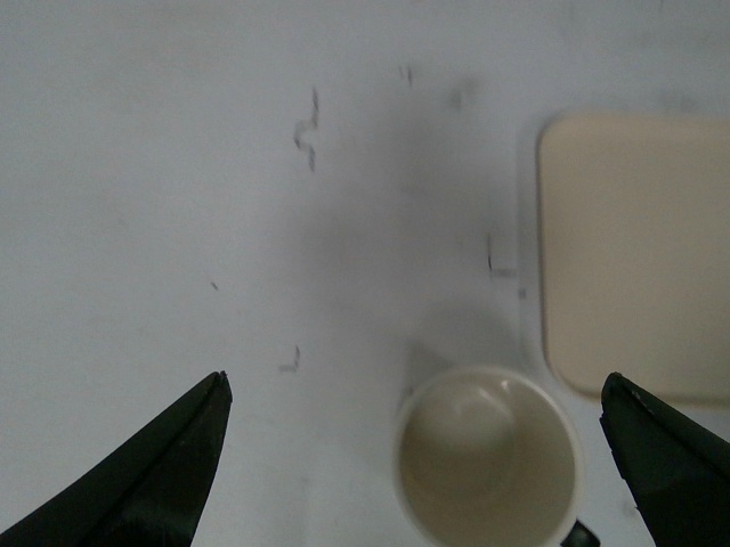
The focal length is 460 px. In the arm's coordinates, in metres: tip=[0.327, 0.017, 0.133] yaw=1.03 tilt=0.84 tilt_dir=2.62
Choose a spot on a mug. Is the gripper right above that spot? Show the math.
Mug: at (487, 455)
Spot straight below the gripper: (377, 410)
Gap right in the image: about 0.071 m
Gap up in the image: about -0.027 m
Image right, in the arm's axes = (cos(yaw), sin(yaw)) = (cos(1.03), sin(1.03)) = (0.515, 0.857)
Image up, in the arm's axes = (-sin(yaw), cos(yaw)) = (-0.857, 0.515)
Move = gap right * image right + gap up * image up = 0.071 * (0.515, 0.857) + (-0.027) * (-0.857, 0.515) = (0.060, 0.047) m
Target = tip + move = (0.327, 0.017) + (0.060, 0.047) = (0.387, 0.064) m
Length of the move = sqrt(0.060^2 + 0.047^2) = 0.076 m
Lined up (within 0.02 m)? 0.076 >= 0.02, so no
